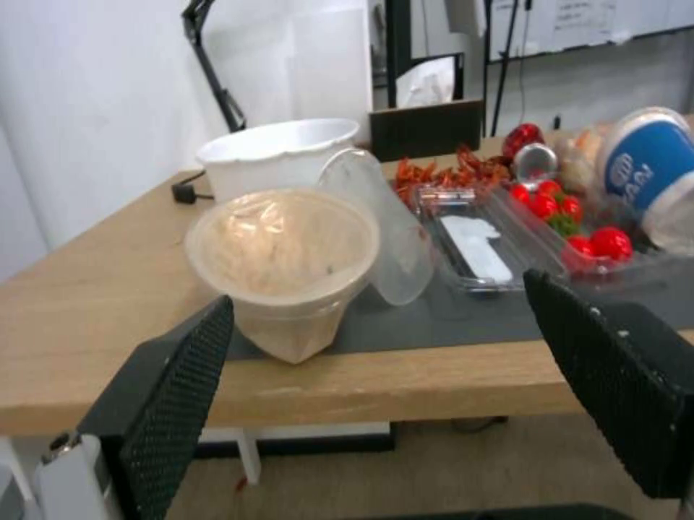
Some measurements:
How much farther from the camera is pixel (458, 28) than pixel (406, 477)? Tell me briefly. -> By about 347 mm.
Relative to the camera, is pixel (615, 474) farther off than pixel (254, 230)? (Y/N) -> Y
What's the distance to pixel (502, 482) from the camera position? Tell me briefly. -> Somewhere near 972 mm.
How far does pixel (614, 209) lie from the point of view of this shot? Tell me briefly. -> Around 347 mm.
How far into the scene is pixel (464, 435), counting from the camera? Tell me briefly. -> About 1104 mm.
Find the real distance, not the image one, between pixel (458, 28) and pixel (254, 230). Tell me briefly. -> Straight line: 1328 mm.
